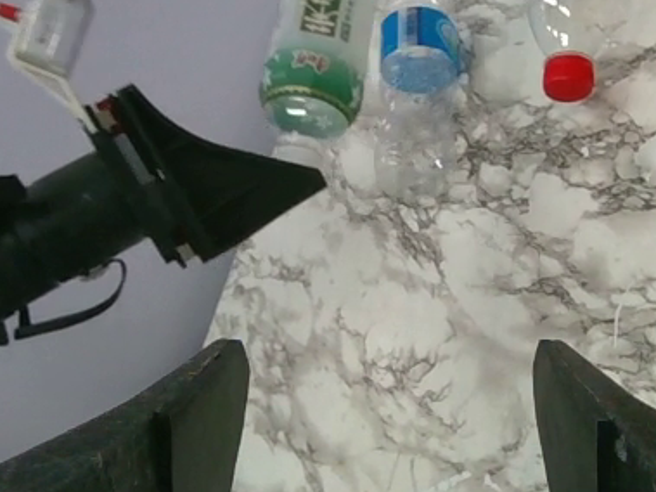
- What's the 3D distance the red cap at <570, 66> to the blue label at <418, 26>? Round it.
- About 17 cm.
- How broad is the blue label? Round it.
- About 6 cm.
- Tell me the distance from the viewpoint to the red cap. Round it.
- About 47 cm.
